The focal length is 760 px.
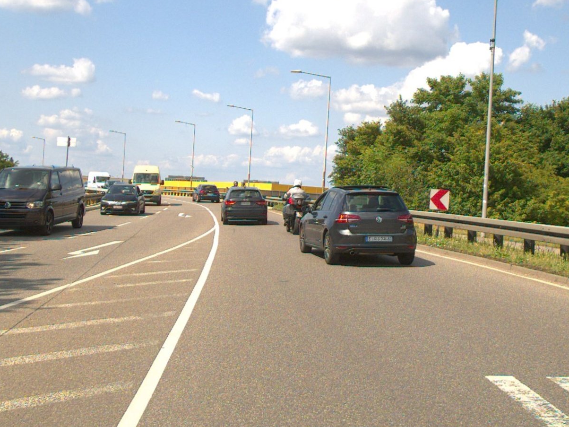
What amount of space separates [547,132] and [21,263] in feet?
123

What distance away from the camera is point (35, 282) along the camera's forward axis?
468 inches

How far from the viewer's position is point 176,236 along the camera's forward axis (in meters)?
22.5

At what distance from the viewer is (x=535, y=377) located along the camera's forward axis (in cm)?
622

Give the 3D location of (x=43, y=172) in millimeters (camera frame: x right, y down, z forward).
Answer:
(-7307, -1187, 23069)

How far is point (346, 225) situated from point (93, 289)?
497 cm

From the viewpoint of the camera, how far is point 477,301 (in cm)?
1026

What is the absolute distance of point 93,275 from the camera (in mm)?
12710

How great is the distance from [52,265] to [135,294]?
13.7ft

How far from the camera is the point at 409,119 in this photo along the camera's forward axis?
157 feet

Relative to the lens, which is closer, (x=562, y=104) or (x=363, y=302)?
(x=363, y=302)

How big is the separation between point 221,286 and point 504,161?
27.3m

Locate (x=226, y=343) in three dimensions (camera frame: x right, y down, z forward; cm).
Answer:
(-57, 120, 748)

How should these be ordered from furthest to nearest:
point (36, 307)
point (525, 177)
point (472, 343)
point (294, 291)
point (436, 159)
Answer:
1. point (436, 159)
2. point (525, 177)
3. point (294, 291)
4. point (36, 307)
5. point (472, 343)

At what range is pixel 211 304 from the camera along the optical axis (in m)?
9.73

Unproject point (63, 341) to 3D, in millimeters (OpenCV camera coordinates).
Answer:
(-2159, 1187, 7490)

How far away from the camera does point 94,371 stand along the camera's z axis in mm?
6388

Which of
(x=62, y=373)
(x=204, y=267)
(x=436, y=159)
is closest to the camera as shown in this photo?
(x=62, y=373)

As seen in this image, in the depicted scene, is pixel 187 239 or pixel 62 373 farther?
pixel 187 239

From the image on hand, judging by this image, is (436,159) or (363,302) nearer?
(363,302)

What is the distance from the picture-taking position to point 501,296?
10919 millimetres

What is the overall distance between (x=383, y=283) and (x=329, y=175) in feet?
131

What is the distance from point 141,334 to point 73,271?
5920 millimetres
